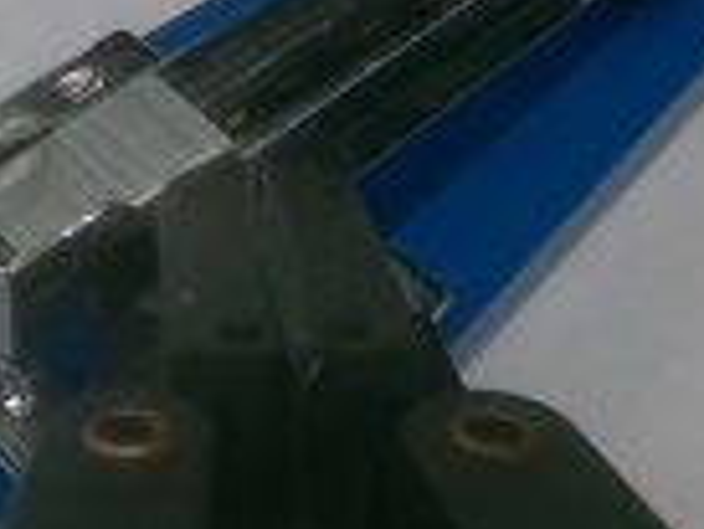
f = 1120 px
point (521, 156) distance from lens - 5.5 inches
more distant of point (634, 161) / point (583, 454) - Point (634, 161)
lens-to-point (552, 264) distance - 5.7 inches
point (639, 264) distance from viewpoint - 5.8 inches
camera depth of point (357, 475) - 3.1 inches
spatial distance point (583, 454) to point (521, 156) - 2.9 inches
